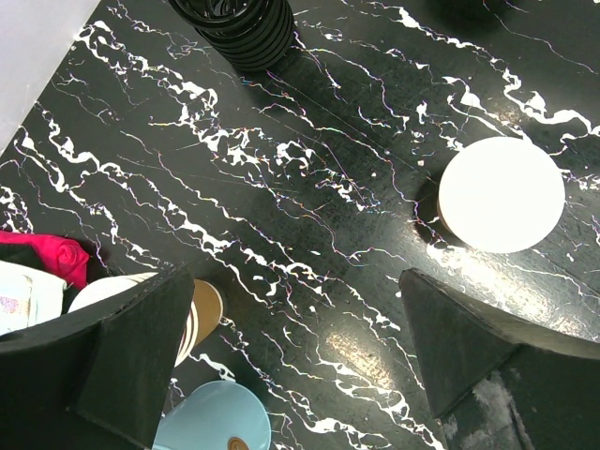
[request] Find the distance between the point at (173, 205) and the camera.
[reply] Approx. 16.8 in
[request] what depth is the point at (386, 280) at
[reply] Approx. 14.8 in
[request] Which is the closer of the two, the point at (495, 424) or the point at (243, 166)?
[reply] The point at (495, 424)
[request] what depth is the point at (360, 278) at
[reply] Approx. 15.0 in
